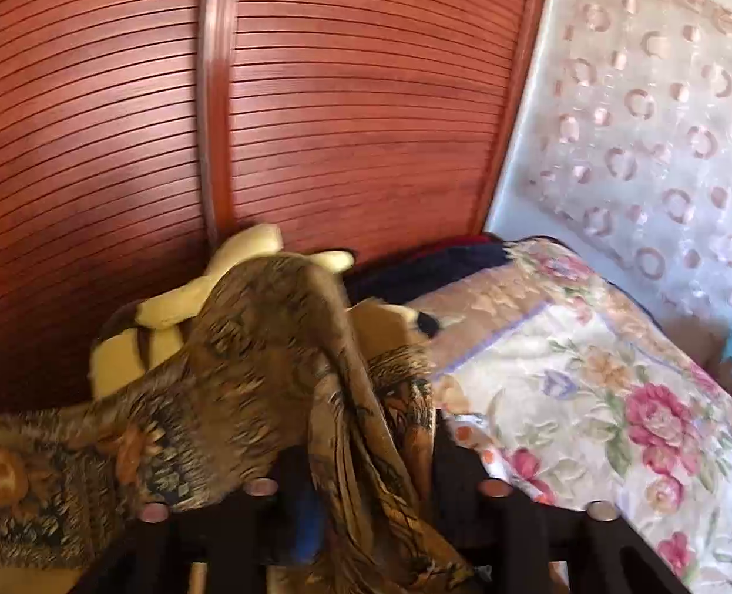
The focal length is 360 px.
(1) depth of the spot at pixel column 236, row 196
Answer in cm. Roughly is fine. Spell it out.
Solution: sixty-four centimetres
(2) What's the camera depth reading for the spot at pixel column 332, row 157 (cm)? Roughly is fine. Spell it out.
Solution: seventy-two centimetres
(3) Find the depth of the spot at pixel column 438, row 484. Answer in cm. Roughly is fine. Spell it out.
Solution: seven centimetres
